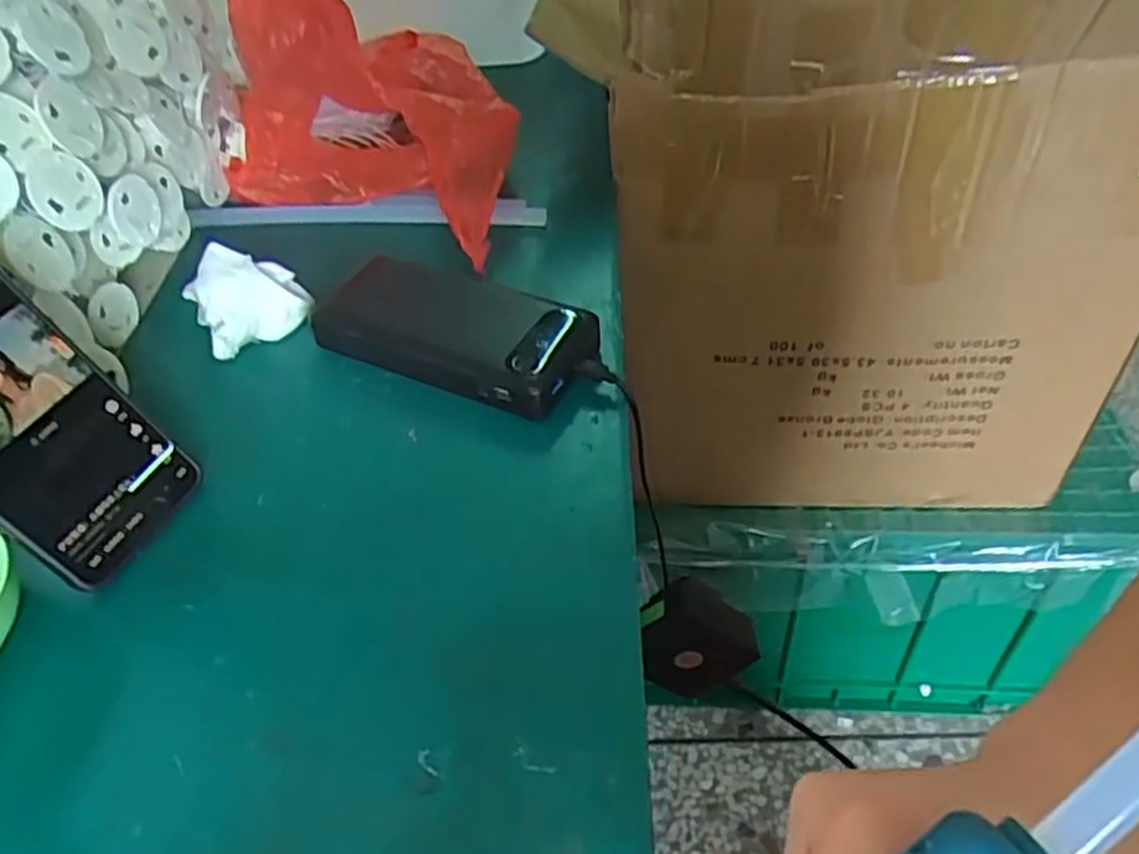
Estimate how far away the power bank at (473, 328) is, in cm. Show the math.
Endpoints: (328, 299), (578, 375)
Actual size ≈ 14.9 cm
Apparent size = √((578 − 328)² + (375 − 299)²) = 261 px
Focal length ≈ 830 px
Distance = focal length × actual size ÷ apparent size = 830 × 14.9 ÷ 261 = 47.4 cm
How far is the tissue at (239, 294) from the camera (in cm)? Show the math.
Endpoints: (215, 241), (268, 342)
Actual size ≈ 6.7 cm
Apparent size = √((268 − 215)² + (342 − 241)²) = 114 px
Distance = focal length × actual size ÷ apparent size = 830 × 6.7 ÷ 114 = 48.8 cm
